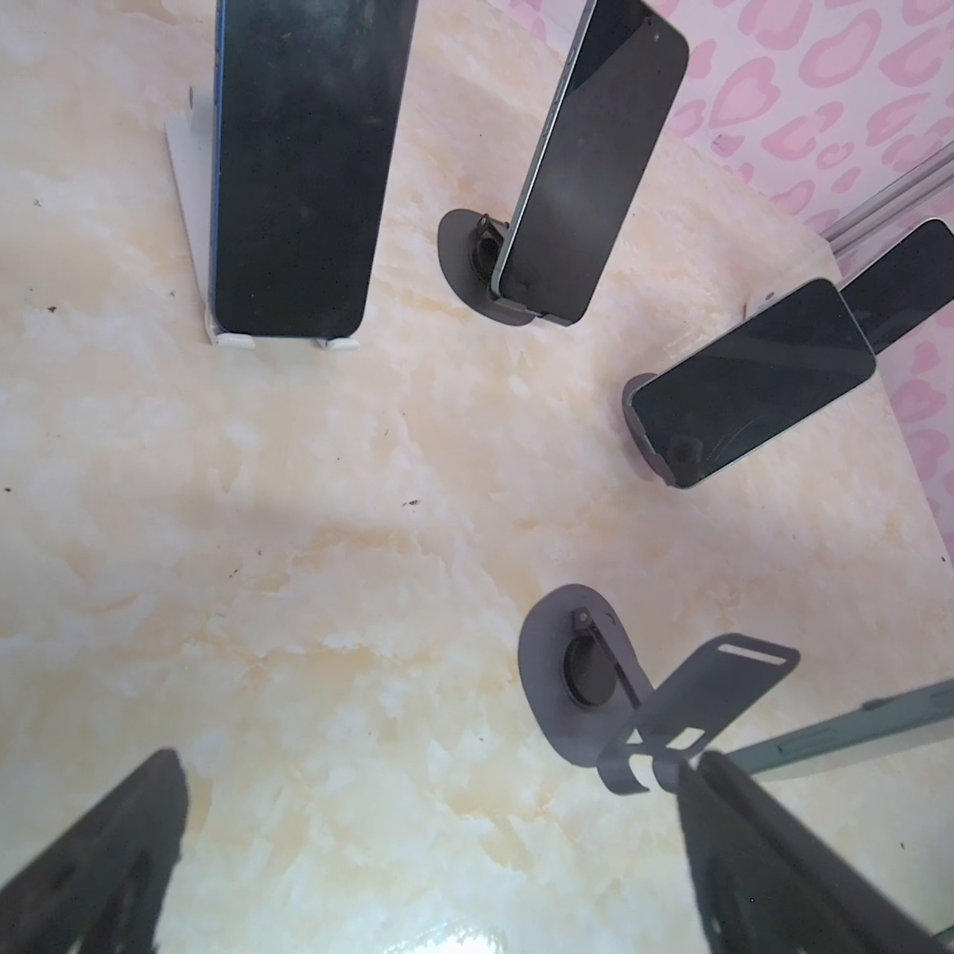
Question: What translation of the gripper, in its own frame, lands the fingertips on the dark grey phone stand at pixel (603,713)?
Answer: Right: 9.3 cm, down: 14.4 cm, forward: 13.8 cm.

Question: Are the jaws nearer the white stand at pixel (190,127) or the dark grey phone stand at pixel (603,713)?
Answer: The dark grey phone stand.

